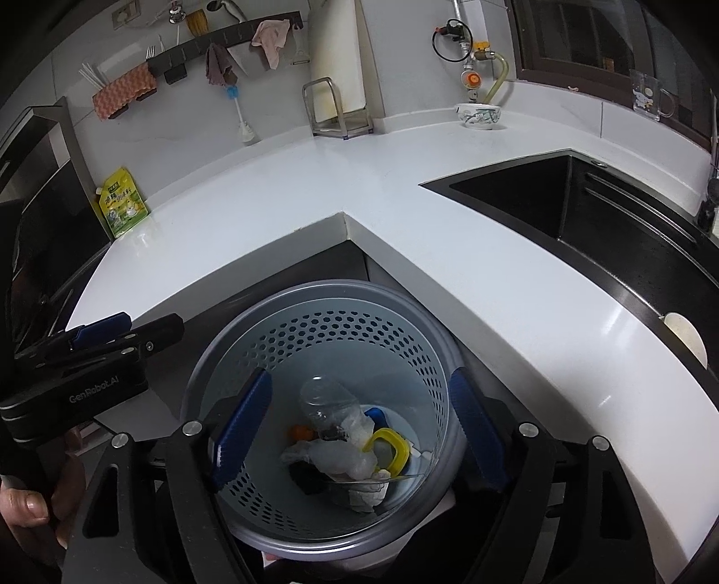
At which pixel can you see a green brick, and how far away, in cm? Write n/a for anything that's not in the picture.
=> n/a
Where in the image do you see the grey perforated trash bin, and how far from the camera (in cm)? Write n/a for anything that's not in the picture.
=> 341,332, 34 cm
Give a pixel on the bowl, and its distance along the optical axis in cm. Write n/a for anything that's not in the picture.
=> 478,116, 47 cm
